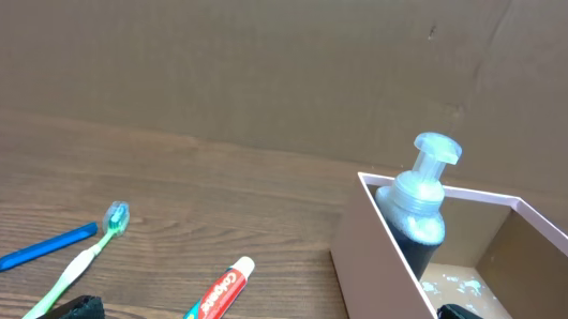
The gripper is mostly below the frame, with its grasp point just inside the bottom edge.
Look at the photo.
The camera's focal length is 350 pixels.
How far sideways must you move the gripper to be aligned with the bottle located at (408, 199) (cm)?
right 11.3 centimetres

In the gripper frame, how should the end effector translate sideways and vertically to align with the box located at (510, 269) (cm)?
right 25.3 centimetres / down 15.6 centimetres

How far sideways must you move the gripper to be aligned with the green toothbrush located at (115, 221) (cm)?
left 15.3 centimetres

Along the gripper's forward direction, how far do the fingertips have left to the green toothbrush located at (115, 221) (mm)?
approx. 229 millimetres

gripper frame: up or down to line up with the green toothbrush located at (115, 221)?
down

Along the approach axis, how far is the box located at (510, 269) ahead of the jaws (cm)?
approx. 21.8 centimetres

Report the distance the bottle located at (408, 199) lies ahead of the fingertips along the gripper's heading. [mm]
approx. 178 millimetres

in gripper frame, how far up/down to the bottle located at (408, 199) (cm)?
down 5.4 centimetres

